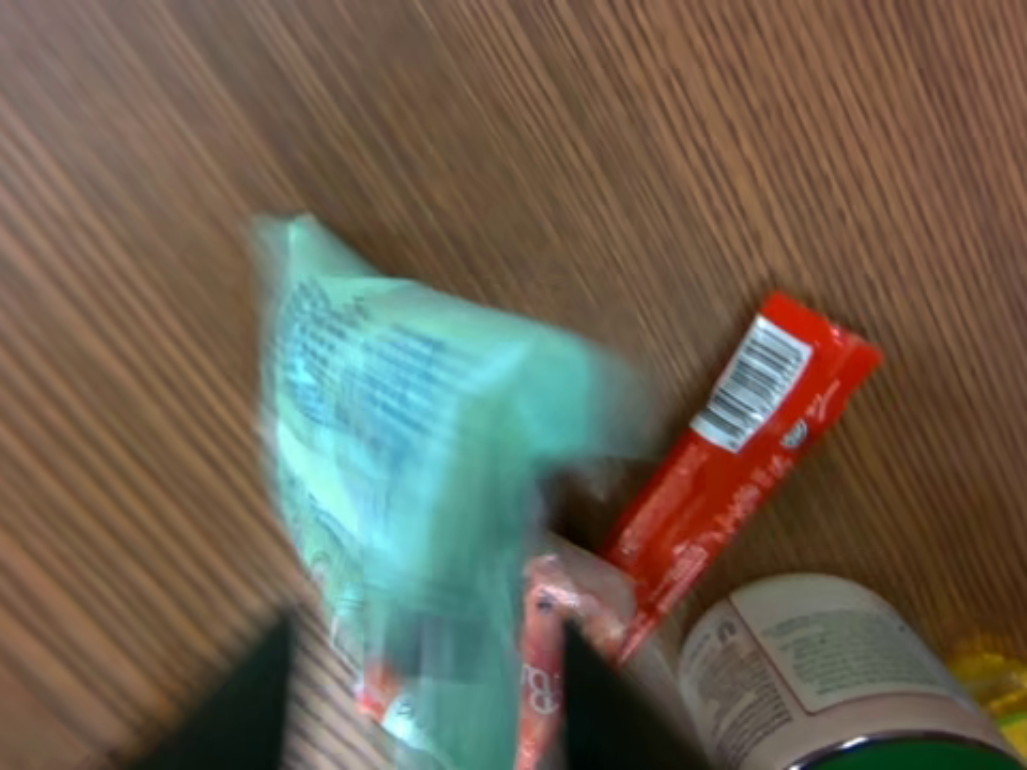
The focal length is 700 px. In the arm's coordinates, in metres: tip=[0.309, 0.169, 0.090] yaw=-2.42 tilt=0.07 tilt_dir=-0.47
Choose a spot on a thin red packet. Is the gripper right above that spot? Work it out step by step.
Thin red packet: at (801, 364)
Going straight down, the gripper lands at: (436, 380)
Gap right in the image ≈ 0.090 m
Gap up in the image ≈ 0.010 m
Image right, in the arm's axes = (cos(yaw), sin(yaw)) = (cos(-2.42), sin(-2.42)) = (-0.751, -0.661)
Image up, in the arm's axes = (-sin(yaw), cos(yaw)) = (0.661, -0.751)
Move = gap right × image right + gap up × image up = 0.090 × (-0.751, -0.661) + 0.010 × (0.661, -0.751) = (-0.061, -0.067) m
Goal = tip + move = (0.309, 0.169) + (-0.061, -0.067) = (0.248, 0.102) m
Length of the move = √((-0.061)² + (-0.067)²) = 0.091 m
Lined up (within 0.02 m)? 0.091 ≥ 0.02, so no
